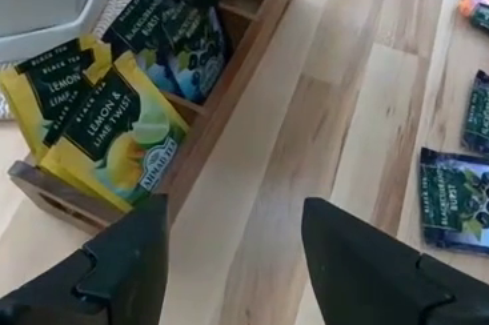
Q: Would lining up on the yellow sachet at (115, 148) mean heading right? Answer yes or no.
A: no
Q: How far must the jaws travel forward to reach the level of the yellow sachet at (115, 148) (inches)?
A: 4.3 inches
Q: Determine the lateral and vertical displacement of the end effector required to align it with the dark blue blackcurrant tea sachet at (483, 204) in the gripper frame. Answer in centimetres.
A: right: 16.1 centimetres, then down: 7.1 centimetres
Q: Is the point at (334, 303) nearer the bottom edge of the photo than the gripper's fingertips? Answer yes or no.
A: yes
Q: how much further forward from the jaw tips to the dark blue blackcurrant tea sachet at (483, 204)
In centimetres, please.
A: 14.0 centimetres
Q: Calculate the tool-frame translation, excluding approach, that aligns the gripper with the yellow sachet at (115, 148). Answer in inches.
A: left: 2.2 inches, then down: 0.9 inches
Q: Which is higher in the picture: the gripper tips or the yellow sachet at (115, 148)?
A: the yellow sachet at (115, 148)
